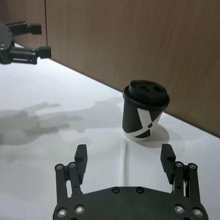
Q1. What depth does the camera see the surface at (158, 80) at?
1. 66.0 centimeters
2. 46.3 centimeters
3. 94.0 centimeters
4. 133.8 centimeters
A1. 2. 46.3 centimeters

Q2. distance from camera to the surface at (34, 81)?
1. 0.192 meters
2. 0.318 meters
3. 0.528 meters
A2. 3. 0.528 meters

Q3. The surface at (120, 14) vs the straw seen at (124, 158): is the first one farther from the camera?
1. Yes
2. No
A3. 1. Yes

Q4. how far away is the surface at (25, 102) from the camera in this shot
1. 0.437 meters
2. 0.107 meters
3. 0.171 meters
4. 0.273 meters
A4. 1. 0.437 meters

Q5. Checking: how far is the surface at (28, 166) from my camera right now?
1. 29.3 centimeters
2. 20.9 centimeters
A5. 1. 29.3 centimeters

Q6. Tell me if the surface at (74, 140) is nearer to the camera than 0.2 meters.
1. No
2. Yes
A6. 1. No

